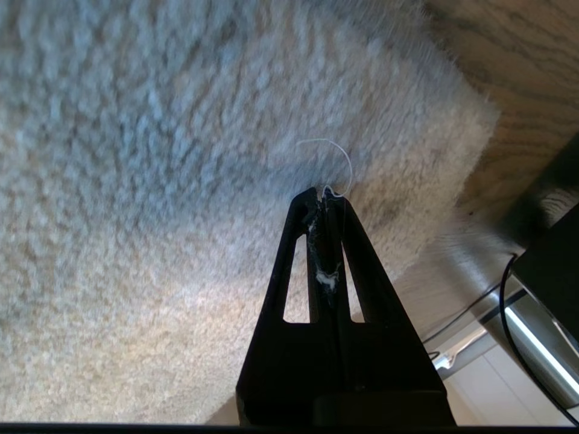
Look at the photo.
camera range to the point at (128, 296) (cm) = 15
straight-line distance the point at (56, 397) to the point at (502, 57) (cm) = 26
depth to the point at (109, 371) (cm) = 19
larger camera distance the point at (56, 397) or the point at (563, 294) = point at (563, 294)
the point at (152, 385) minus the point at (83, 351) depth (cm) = 6
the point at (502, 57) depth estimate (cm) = 19
